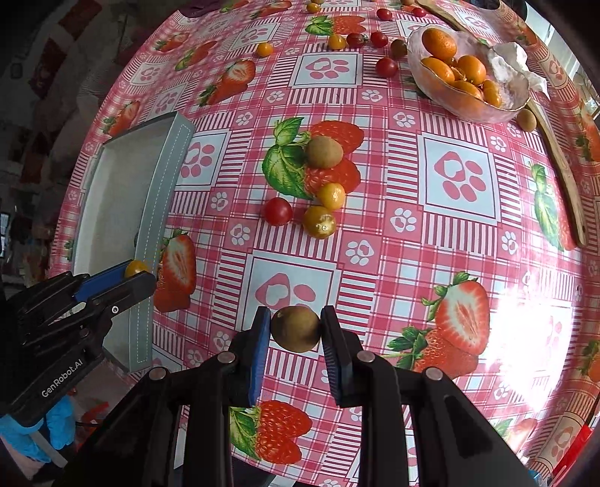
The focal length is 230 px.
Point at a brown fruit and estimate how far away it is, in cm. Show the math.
Position in the image: (296, 329)
Endpoints: (294, 305), (296, 353)
Span in the image = sqrt((296 - 294)**2 + (353 - 305)**2) = 48 px
Physical span ~ 2.4 cm
Distance from the camera = focal length * physical span / span in the image = 230 * 2.4 / 48 = 11.5 cm
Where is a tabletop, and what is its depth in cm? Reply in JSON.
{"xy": [375, 232], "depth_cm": 15.8}
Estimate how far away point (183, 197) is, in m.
0.215
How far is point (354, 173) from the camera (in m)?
0.168
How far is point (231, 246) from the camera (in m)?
0.191
